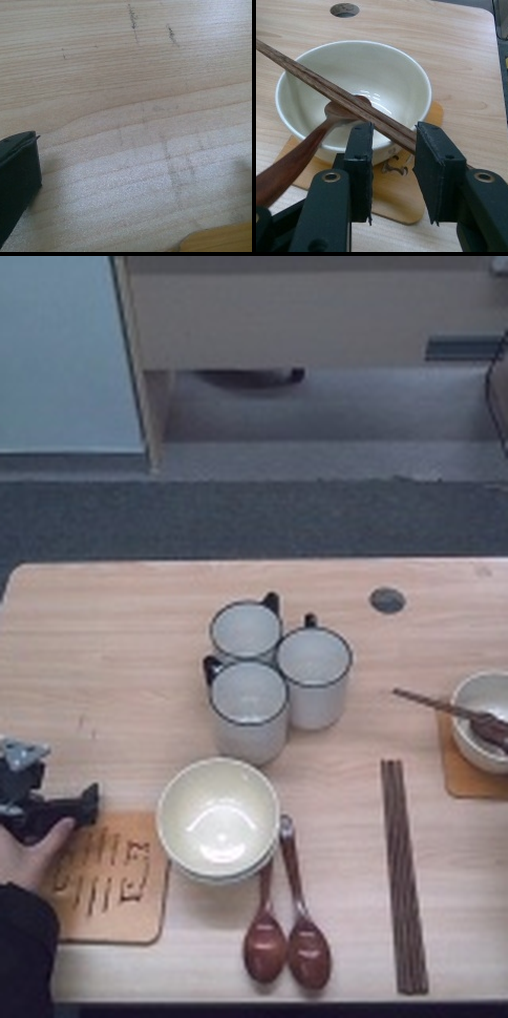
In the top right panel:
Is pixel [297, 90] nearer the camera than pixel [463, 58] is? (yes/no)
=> yes
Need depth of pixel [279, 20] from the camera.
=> Roughly 35 cm.
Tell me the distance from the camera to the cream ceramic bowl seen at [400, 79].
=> The camera is 22 cm from the cream ceramic bowl seen at [400, 79].
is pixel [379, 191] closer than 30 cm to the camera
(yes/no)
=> yes
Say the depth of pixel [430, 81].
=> Approximately 29 cm.
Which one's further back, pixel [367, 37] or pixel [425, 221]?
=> The farther one is pixel [367, 37].
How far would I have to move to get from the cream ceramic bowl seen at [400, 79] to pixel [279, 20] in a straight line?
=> roughly 26 cm
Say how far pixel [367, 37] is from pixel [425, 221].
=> approx 26 cm
